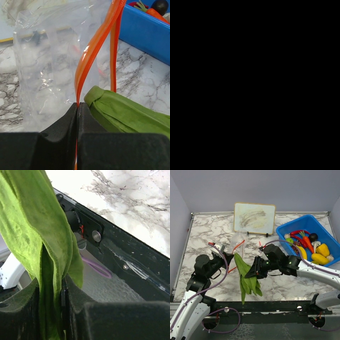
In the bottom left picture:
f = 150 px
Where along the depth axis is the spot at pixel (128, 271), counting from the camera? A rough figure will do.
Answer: approx. 0.36 m
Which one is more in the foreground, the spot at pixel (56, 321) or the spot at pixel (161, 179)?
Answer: the spot at pixel (56, 321)
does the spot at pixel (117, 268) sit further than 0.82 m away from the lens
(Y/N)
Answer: N
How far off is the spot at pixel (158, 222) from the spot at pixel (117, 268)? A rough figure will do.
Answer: approx. 0.16 m
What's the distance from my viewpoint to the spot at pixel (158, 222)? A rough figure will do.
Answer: approx. 0.26 m
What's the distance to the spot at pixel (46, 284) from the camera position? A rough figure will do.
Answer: approx. 0.11 m
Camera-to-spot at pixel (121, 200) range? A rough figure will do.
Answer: approx. 0.30 m
